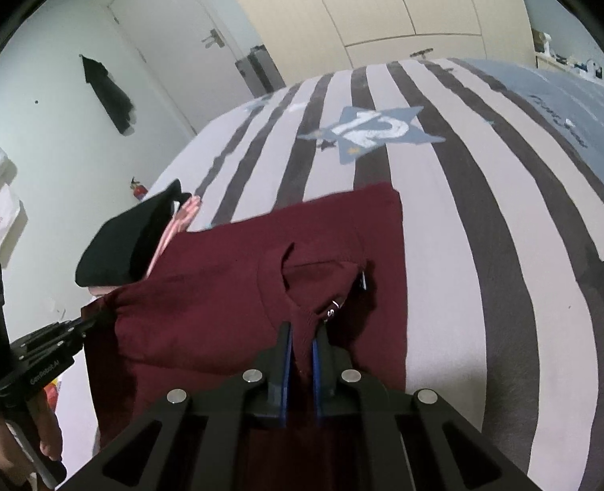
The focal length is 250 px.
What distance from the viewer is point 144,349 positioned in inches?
6.67

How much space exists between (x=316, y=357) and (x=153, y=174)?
2227mm

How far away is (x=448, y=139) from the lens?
0.813 feet

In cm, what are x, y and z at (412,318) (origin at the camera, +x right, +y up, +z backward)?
(7.4, -4.8, -14.8)

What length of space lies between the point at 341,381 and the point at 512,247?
172 millimetres

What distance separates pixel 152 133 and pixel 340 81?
1.949 metres

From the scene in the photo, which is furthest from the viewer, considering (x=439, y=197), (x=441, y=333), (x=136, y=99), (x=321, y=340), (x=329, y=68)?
(x=136, y=99)

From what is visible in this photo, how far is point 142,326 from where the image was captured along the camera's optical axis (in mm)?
179

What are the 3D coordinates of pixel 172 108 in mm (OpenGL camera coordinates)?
(-1228, 1334, -1854)

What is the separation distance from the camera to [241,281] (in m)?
0.177

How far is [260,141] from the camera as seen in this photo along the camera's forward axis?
44.6cm

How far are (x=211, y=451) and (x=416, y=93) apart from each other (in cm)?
52.1

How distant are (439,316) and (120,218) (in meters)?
0.525

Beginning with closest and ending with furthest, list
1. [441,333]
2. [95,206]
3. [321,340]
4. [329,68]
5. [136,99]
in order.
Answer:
[321,340] → [441,333] → [329,68] → [95,206] → [136,99]

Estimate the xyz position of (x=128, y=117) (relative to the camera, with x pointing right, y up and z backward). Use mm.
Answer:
(-1439, 1104, -1474)

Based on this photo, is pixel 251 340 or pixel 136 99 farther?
pixel 136 99

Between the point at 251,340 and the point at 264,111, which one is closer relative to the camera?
the point at 251,340

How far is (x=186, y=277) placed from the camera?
0.191m

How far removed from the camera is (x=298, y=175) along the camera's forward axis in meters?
0.309

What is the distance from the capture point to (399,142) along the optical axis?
27.6cm

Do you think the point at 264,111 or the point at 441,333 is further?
the point at 264,111

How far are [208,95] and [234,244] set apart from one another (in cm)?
216.0

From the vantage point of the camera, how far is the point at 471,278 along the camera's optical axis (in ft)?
0.475
